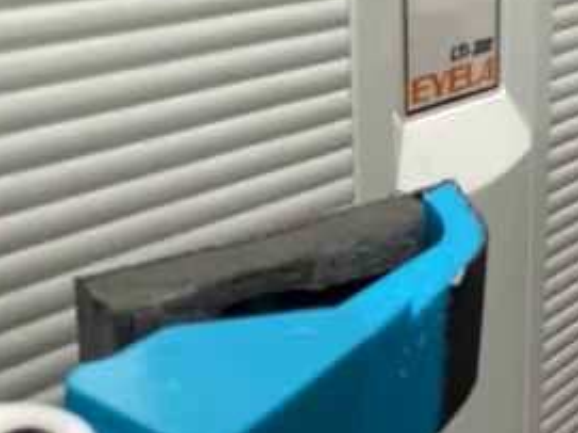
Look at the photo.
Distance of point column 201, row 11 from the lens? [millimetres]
The camera's distance to point column 201, row 11 comes out to 187 millimetres.
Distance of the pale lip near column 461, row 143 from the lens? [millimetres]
The camera's distance to the pale lip near column 461, row 143 comes out to 250 millimetres.
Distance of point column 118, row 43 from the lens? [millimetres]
The camera's distance to point column 118, row 43 comes out to 177 millimetres.
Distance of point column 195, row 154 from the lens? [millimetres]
The camera's distance to point column 195, row 154 comes out to 195 millimetres.
